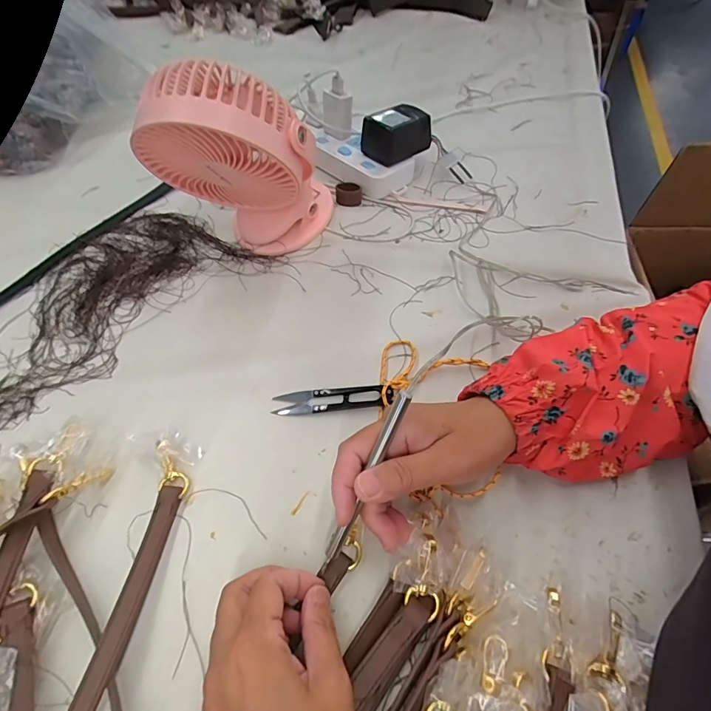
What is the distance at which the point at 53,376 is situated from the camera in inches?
15.17

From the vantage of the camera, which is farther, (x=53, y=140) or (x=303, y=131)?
(x=53, y=140)

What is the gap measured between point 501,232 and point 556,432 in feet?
0.842

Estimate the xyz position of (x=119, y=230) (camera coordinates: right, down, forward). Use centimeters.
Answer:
(-26.4, -14.0, 47.2)

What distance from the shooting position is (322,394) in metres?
0.367

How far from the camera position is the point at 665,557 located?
285 millimetres

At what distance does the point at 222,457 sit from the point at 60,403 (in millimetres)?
157

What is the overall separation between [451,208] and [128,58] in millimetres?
533

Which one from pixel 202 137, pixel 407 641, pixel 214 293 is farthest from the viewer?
pixel 214 293

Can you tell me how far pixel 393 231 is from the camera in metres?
0.465

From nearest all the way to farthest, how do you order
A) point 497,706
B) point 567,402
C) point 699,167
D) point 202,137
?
1. point 497,706
2. point 567,402
3. point 202,137
4. point 699,167

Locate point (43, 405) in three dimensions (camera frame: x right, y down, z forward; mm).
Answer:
(-272, 44, 369)

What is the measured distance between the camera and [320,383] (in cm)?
37.2

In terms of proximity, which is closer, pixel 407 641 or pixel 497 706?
pixel 497 706

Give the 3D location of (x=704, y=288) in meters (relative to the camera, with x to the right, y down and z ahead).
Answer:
(0.267, -0.051, 0.324)

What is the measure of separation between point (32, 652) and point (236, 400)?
0.204 meters

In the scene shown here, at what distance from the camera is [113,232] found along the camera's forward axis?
0.470 m

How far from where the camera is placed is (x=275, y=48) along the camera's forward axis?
0.753m

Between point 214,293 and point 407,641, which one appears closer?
point 407,641

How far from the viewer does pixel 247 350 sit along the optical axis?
15.47 inches

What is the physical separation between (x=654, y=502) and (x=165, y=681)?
1.153 ft

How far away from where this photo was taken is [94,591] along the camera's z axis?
28.7 centimetres

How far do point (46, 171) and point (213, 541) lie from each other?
1.722 feet
